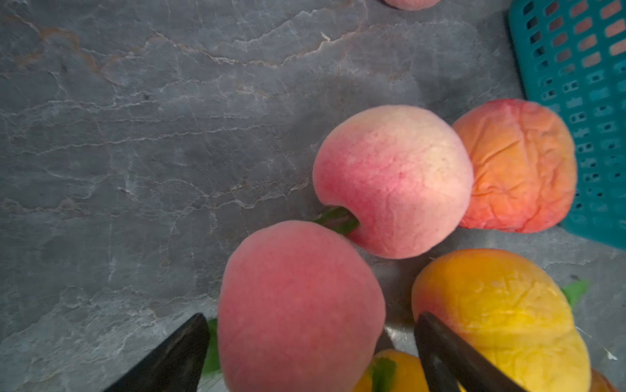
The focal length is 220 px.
(1) What depth would a depth sensor at the camera report for the spot at <227, 89> in m? Round it.
Solution: 0.13
(2) What distance separates the spot at <298, 19> from the camera in m? Round it.
Solution: 0.14
(3) What's the distance from my viewpoint to the spot at <557, 345> in m? Round it.
Solution: 0.09
